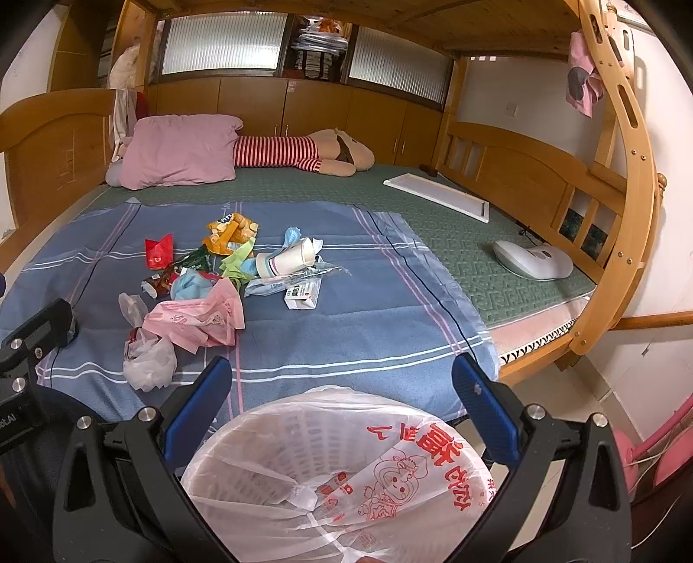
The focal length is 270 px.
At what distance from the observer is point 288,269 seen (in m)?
0.387

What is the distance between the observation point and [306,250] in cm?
38.7

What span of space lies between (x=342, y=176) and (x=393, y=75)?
36.18 inches

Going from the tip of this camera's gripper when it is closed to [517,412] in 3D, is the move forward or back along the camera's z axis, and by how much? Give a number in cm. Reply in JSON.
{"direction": "back", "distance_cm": 6.7}

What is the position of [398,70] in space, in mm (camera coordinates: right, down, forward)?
(353, -1346, 1285)

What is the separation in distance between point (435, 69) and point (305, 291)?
1.855m

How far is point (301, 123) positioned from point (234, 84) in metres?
0.471

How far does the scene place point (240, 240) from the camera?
478 mm

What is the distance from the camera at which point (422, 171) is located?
1.640 metres

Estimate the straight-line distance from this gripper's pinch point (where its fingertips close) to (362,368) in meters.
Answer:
0.227

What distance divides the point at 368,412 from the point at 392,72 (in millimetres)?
1815

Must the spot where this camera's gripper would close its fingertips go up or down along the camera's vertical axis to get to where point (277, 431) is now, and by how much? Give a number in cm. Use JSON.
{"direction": "down", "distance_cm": 12.3}

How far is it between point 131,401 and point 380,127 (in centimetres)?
174.2

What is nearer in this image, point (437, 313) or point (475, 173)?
point (437, 313)

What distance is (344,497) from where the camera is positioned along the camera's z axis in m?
0.293

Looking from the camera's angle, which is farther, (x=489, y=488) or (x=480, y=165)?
(x=480, y=165)

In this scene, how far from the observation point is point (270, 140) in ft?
3.545

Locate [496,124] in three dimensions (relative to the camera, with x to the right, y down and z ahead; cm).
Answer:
(90.4, -92.1, 117.8)

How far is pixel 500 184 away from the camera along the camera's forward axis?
46.62 inches

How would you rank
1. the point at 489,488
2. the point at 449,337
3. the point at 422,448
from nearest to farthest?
the point at 489,488 < the point at 422,448 < the point at 449,337

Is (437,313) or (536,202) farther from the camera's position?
(536,202)

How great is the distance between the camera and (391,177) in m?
1.277

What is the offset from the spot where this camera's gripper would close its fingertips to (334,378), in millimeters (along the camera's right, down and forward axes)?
(-12, 86, 191)

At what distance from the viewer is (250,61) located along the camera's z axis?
3.485ft

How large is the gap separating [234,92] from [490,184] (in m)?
1.511

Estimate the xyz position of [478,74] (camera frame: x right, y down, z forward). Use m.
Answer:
(0.887, -1.354, 1.179)

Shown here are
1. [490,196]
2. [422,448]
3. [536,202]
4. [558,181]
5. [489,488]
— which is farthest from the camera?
[490,196]
